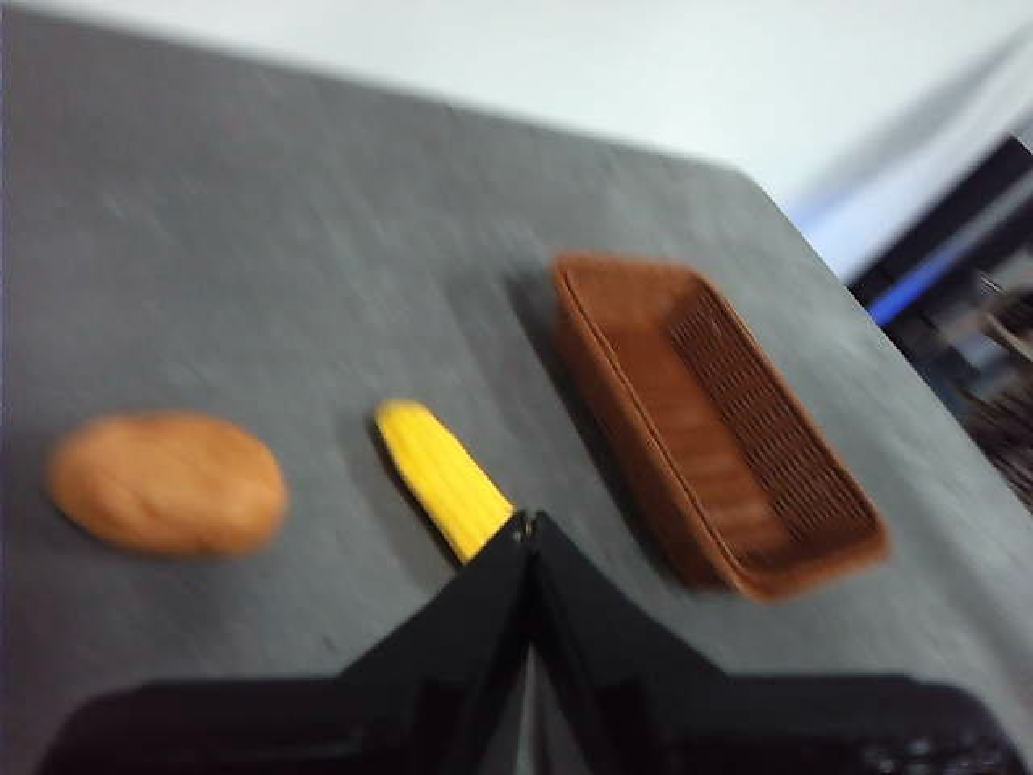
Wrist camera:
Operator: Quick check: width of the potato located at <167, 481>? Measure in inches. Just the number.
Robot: 2.5
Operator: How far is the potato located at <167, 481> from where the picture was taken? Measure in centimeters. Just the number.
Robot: 30.5
